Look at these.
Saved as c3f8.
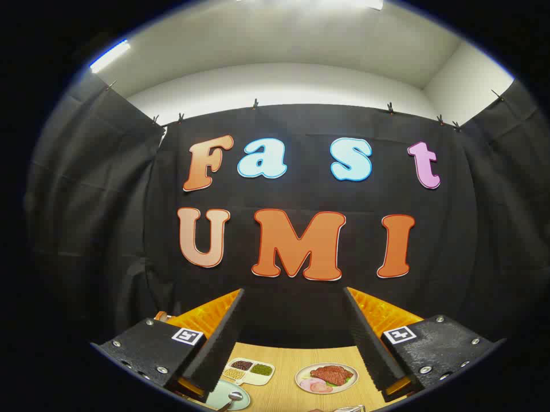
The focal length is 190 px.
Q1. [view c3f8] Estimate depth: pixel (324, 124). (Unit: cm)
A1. 83.9 centimetres

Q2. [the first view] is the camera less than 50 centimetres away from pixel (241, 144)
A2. No

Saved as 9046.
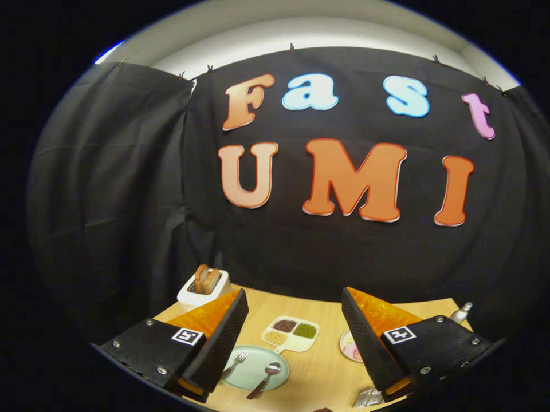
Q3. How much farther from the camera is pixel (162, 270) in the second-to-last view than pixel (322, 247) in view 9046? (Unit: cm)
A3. 15.5 centimetres

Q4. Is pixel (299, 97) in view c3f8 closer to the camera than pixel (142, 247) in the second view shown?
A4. No

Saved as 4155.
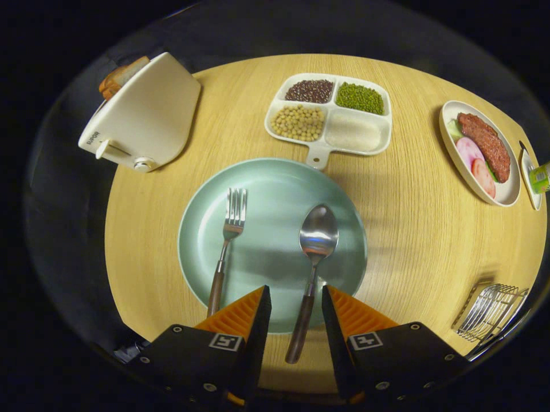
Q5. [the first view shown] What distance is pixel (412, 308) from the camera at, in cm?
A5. 56.3 centimetres

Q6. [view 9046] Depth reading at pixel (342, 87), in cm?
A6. 57.6 centimetres

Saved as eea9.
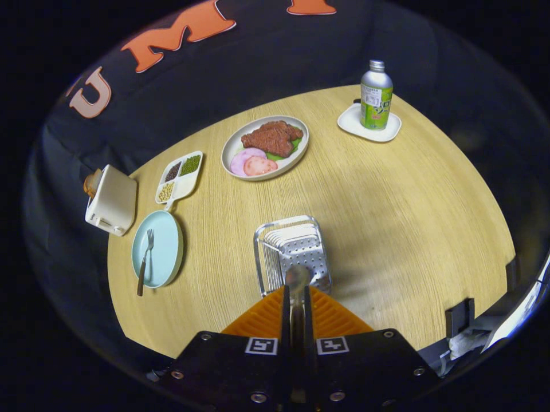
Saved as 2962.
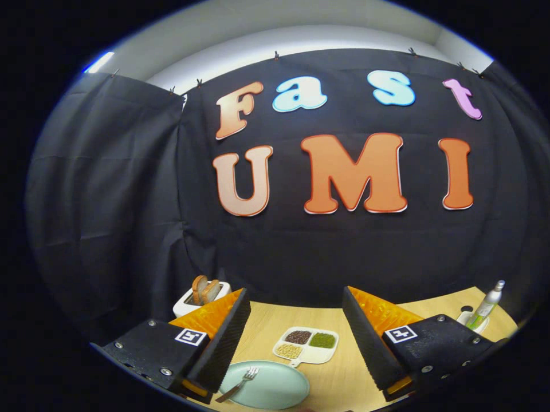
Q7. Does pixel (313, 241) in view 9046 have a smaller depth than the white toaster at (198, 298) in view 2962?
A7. No

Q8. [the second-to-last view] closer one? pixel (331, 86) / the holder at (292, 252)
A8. The holder at (292, 252)

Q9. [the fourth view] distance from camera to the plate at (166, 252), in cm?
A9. 38.7 centimetres

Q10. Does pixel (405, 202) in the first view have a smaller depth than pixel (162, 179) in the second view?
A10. Yes

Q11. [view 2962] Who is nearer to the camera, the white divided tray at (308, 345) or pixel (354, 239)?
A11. The white divided tray at (308, 345)

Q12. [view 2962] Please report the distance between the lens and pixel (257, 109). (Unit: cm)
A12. 75.5 centimetres

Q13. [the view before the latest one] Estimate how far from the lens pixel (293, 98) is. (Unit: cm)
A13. 52.2 centimetres

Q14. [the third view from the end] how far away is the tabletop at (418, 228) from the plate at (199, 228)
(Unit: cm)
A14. 27.3 centimetres

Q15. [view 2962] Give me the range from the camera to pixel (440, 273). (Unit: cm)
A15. 47.6 centimetres

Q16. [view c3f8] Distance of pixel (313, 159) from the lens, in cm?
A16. 79.9 centimetres

